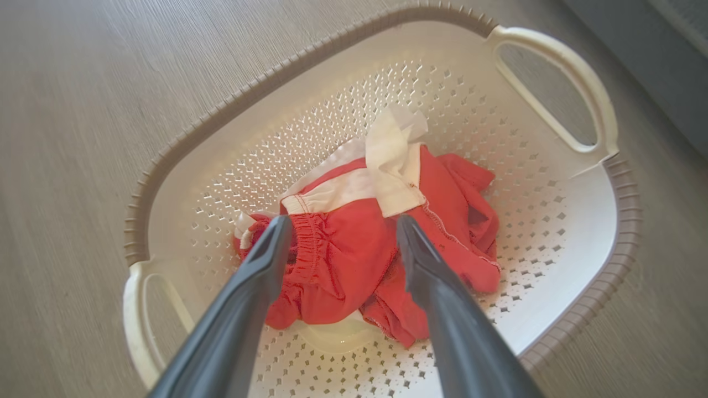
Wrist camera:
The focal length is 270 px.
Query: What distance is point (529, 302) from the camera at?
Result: 19.2 centimeters
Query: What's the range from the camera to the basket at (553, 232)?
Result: 20.5 centimeters
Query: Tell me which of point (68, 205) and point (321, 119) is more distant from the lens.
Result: Point (68, 205)
